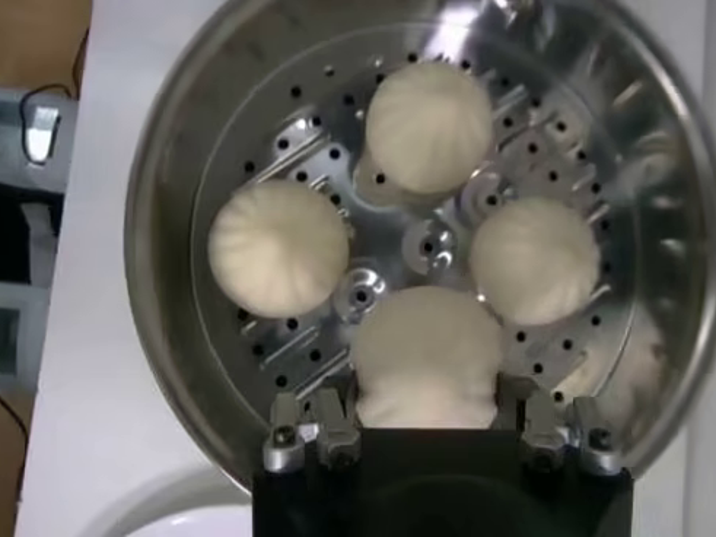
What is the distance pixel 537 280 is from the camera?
0.828ft

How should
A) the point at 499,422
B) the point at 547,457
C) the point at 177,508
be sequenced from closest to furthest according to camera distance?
the point at 547,457, the point at 499,422, the point at 177,508

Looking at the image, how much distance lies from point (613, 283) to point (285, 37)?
245mm

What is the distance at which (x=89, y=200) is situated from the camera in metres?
0.44

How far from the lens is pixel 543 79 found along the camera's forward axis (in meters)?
0.29

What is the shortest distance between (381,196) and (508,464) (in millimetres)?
185

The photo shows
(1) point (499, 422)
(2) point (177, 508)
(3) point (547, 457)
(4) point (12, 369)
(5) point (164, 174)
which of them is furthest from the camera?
(4) point (12, 369)

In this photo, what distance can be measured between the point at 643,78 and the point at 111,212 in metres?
0.42

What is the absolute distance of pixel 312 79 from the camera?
30.0cm

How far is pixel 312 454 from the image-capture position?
156mm

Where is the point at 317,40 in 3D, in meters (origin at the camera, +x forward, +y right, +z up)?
(0.291, -0.024, 0.137)

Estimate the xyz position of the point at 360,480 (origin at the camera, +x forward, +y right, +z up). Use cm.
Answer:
(14.3, 0.1, -6.4)

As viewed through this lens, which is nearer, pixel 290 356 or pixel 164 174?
pixel 164 174

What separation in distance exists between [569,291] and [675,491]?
33.4cm

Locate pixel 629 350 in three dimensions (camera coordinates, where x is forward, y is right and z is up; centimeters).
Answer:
(27.5, 16.5, -5.0)

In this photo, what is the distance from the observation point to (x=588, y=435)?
149mm

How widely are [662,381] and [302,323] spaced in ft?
0.65

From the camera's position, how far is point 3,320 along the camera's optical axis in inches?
36.83

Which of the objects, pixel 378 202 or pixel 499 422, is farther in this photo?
pixel 378 202

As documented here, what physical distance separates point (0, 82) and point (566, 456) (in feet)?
4.86

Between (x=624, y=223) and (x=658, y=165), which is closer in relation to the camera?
(x=658, y=165)

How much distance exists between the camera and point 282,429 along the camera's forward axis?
0.522 ft

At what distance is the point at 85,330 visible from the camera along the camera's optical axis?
0.43m
